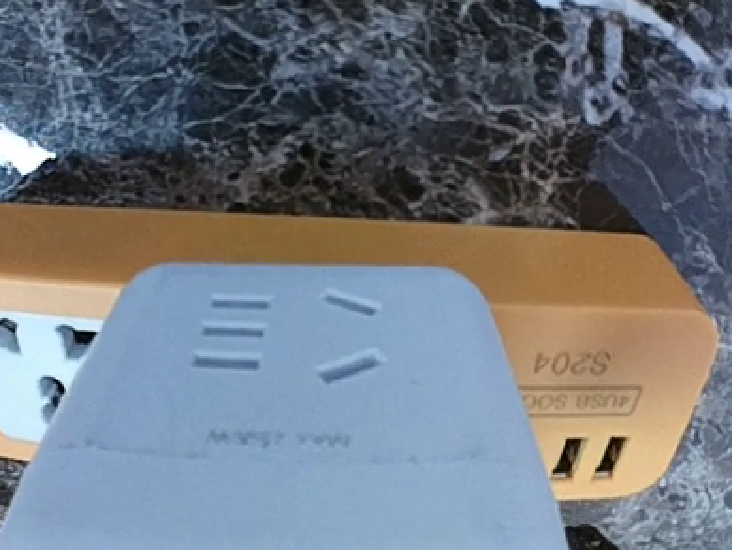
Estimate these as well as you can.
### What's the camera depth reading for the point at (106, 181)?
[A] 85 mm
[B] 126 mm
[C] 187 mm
B

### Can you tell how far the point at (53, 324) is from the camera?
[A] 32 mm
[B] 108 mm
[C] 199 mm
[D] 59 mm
B

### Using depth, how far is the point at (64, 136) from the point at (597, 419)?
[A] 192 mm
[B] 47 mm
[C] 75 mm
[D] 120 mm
D

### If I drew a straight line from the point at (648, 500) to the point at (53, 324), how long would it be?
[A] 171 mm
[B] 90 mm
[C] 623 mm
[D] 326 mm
A

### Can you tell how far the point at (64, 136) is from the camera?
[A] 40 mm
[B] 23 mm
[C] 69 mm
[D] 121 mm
D

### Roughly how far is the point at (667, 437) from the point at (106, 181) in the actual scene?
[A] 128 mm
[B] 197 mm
A

